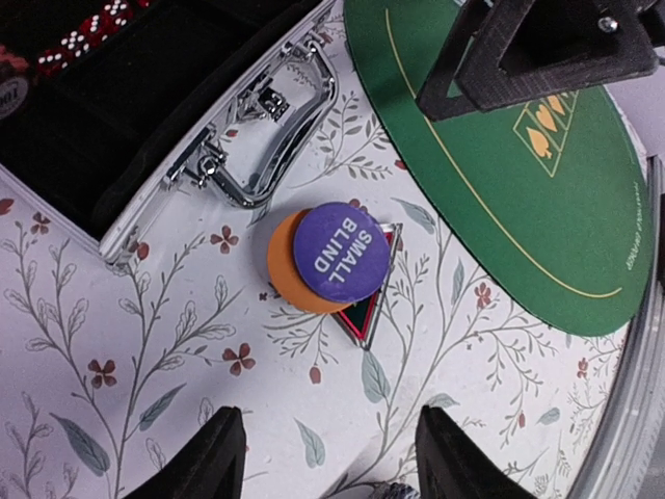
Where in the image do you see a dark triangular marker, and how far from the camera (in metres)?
[368,314], 0.169 metres

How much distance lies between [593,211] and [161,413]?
0.377m

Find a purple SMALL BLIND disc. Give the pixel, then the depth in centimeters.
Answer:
(341, 253), 15.7 centimeters

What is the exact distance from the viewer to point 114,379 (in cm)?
12.6

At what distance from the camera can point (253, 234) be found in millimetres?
165

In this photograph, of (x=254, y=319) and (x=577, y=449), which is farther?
(x=577, y=449)

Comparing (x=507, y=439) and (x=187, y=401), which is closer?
(x=187, y=401)

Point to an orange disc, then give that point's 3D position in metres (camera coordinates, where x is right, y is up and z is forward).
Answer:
(283, 268), at (-0.020, -0.010, 0.150)

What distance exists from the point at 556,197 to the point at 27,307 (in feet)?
1.192

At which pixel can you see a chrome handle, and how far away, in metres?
(260, 135), 0.179 metres

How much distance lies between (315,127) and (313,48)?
0.046 m

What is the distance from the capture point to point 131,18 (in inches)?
6.07

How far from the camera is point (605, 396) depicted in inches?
9.05

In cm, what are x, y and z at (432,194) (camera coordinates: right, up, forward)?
(6.2, 3.0, 20.6)

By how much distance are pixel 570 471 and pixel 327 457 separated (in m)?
0.215

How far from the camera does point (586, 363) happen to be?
22.8 centimetres

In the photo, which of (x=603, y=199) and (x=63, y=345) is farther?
(x=603, y=199)

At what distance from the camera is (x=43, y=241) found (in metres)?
0.127

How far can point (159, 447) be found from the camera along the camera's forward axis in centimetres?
12.4

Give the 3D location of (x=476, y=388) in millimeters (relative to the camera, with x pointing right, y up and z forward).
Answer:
(86, -84, 185)

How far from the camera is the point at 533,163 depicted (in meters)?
0.256
